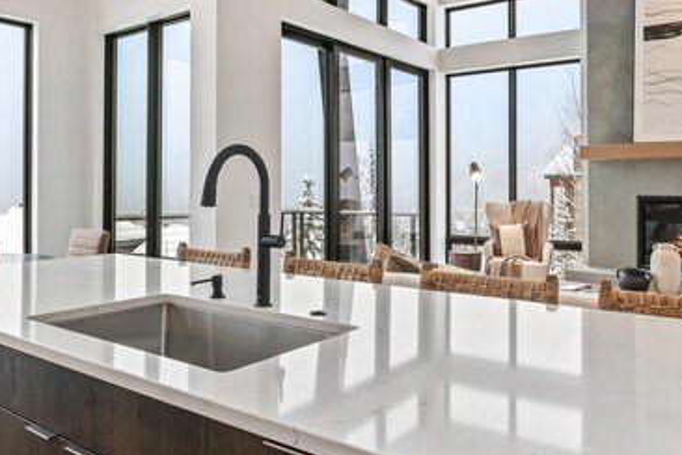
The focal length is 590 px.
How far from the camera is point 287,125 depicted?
17.7 ft

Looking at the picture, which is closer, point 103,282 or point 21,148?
point 103,282

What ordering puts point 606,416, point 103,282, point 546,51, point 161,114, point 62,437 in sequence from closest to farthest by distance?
point 606,416 < point 62,437 < point 103,282 < point 161,114 < point 546,51

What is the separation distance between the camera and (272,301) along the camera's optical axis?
65.9 inches

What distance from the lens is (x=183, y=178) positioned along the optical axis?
16.6ft

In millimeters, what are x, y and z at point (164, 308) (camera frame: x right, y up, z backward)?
(-513, -236, -1794)

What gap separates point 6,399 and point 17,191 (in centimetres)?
468

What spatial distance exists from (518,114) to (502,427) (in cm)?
651

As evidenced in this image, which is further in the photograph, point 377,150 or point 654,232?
point 377,150

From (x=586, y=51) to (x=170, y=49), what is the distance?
401 cm

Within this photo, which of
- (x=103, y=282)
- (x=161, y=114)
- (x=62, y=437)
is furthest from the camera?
(x=161, y=114)

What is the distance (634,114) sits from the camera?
17.9 ft

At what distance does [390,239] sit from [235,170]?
2.51 meters

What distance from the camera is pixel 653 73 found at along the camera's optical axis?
5.30 meters

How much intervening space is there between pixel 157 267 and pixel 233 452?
1.57 metres

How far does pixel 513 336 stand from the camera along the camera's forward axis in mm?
1256

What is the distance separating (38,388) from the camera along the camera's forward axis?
1308mm

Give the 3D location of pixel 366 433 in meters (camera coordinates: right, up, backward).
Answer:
(0.03, -0.26, -0.77)

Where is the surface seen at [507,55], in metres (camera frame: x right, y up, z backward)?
(1.96, 2.02, -6.73)

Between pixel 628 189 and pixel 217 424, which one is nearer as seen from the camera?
pixel 217 424

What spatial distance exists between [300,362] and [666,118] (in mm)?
5332

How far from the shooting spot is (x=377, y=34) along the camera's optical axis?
20.7 ft

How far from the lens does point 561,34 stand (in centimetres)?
631
